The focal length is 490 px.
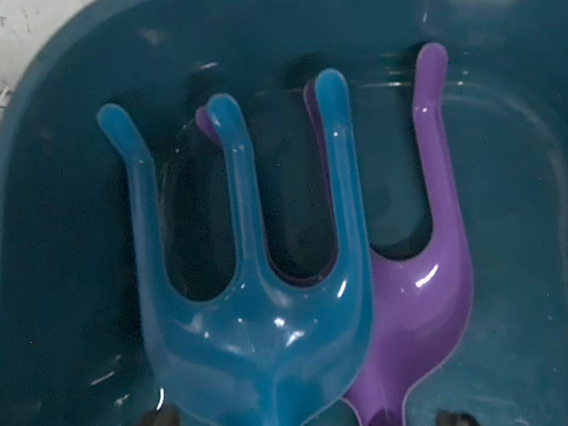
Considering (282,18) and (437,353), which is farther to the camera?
(437,353)

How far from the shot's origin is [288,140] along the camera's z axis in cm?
16.4

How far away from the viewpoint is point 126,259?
0.154 metres

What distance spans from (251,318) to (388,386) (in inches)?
1.84

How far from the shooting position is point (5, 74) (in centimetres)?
19.1

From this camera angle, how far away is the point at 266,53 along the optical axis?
13.6 centimetres

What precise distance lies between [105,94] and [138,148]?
17 millimetres

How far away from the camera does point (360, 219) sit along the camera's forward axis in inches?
4.98

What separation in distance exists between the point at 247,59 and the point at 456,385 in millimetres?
115

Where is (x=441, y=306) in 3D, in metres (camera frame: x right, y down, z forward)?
(0.046, 0.024, 0.142)

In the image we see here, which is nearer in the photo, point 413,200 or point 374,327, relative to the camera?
point 374,327

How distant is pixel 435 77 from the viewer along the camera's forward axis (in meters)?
0.137

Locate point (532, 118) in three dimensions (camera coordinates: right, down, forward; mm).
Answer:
(78, -28, 147)

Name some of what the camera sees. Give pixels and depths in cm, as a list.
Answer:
- purple rake (426, 295): 14.2 cm
- blue rake (263, 317): 12.6 cm

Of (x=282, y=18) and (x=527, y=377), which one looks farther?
(x=527, y=377)

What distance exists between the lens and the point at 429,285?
5.57 inches

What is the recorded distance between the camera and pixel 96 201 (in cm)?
14.0

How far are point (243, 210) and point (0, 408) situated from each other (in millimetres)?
67
